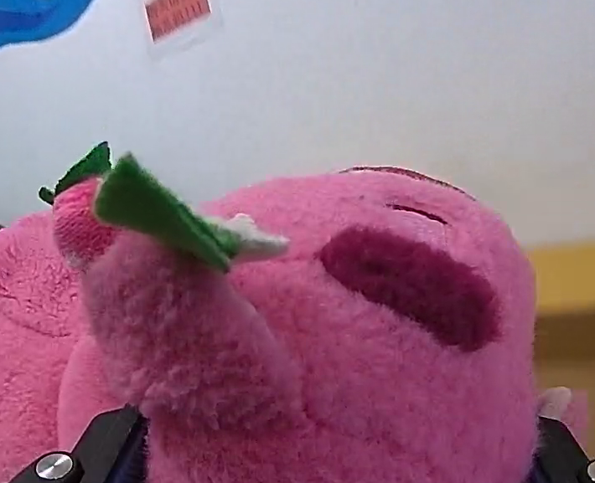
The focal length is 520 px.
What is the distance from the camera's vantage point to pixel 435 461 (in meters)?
0.080

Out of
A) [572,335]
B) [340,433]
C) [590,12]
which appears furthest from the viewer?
[590,12]

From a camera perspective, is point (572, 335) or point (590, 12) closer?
point (572, 335)

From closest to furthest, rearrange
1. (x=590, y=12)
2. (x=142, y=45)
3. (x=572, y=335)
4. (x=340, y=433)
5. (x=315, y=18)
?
(x=340, y=433) < (x=572, y=335) < (x=590, y=12) < (x=315, y=18) < (x=142, y=45)

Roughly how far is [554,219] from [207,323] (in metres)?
1.008

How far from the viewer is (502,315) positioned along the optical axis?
8.9cm

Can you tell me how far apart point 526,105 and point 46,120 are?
161.3cm

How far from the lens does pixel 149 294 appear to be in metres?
0.089

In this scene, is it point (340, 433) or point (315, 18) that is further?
point (315, 18)

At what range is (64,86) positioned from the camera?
1.613m

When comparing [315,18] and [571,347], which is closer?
[571,347]

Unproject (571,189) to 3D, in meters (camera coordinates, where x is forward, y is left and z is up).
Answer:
(0.905, -0.533, 0.101)

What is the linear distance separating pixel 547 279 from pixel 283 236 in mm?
870

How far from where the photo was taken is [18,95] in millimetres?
1790

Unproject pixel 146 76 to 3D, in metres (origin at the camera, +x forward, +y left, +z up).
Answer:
(1.394, 0.441, 0.473)

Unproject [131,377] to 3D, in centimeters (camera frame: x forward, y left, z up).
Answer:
(9.4, 3.2, -2.6)

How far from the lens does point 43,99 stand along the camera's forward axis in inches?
67.04

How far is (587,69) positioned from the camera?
813mm

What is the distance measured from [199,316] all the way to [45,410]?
0.278ft

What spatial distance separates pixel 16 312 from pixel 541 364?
60.8cm

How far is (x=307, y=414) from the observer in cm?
8.4

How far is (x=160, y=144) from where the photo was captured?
1443mm

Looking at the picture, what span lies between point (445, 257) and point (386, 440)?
3.4 cm
